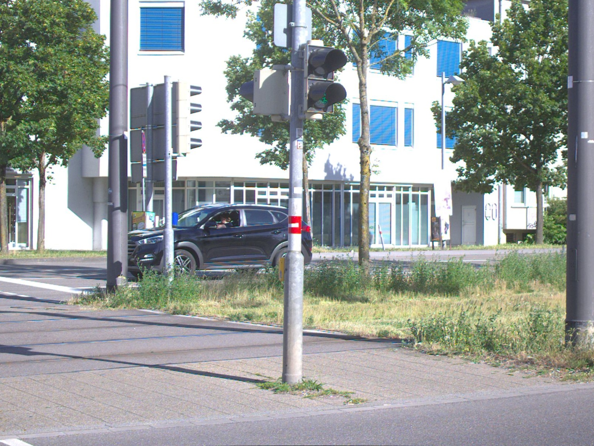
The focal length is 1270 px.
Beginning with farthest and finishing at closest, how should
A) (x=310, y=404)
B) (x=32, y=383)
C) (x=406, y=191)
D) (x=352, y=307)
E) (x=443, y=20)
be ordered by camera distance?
(x=406, y=191) → (x=443, y=20) → (x=352, y=307) → (x=32, y=383) → (x=310, y=404)

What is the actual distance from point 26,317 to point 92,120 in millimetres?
26362

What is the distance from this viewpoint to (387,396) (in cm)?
1030

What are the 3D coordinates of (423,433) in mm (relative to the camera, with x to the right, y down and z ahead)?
(867, 1432, 8718)

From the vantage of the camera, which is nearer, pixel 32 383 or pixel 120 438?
pixel 120 438

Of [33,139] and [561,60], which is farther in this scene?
[561,60]

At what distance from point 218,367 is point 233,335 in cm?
347

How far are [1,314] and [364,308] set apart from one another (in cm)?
513

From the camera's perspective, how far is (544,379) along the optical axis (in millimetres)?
11558

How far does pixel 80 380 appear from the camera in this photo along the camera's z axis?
1072 centimetres

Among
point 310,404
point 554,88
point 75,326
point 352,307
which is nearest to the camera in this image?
point 310,404

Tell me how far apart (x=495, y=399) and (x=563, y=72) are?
123ft

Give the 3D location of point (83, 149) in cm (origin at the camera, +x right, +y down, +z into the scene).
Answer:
(-734, -251, 4384)

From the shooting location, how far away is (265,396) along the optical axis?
1020cm

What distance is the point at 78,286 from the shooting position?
81.1ft

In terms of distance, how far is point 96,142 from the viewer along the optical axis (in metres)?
45.1

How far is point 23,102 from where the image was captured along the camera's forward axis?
3568 cm

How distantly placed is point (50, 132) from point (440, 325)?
22552 millimetres

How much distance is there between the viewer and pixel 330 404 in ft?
32.5

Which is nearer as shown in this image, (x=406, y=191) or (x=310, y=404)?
(x=310, y=404)

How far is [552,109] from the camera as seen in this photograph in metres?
45.0

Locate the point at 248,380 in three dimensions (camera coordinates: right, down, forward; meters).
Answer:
(-0.42, 1.35, 10.93)

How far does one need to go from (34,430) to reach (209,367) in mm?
3197
